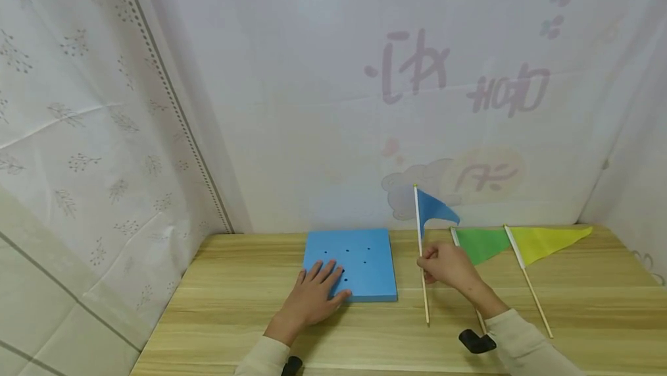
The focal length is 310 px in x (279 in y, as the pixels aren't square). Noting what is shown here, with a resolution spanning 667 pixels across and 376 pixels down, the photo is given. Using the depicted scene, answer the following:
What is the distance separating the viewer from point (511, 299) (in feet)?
1.955

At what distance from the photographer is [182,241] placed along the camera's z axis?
0.697 metres

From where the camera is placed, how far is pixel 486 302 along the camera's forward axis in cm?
46.0

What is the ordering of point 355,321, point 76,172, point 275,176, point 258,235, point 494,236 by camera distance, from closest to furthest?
point 76,172 → point 355,321 → point 275,176 → point 494,236 → point 258,235

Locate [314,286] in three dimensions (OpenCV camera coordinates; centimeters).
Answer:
(-3.6, 20.8, 57.3)

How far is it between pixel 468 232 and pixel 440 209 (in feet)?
0.451

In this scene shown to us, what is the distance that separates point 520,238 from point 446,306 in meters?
0.275

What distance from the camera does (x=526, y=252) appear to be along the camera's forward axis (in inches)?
26.87

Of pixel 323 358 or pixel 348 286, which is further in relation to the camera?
pixel 348 286

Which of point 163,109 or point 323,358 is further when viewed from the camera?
point 163,109

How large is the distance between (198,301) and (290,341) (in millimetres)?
285

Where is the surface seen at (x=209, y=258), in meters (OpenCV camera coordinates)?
(-0.312, 0.198, 0.758)

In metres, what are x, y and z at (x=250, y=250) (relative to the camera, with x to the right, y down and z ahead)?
(-0.212, 0.175, 0.767)

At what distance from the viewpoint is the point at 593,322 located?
0.534 meters

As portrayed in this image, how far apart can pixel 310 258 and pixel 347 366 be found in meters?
0.254

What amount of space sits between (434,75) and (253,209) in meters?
0.505

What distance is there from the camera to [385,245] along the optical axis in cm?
71.6

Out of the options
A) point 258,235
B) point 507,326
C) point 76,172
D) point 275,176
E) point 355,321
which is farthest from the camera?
point 258,235

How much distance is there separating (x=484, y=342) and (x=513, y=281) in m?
0.235

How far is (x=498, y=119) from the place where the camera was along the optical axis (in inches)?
23.58

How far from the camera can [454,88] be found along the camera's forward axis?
56.0 cm

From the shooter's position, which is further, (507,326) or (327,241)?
(327,241)

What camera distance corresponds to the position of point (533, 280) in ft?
2.047
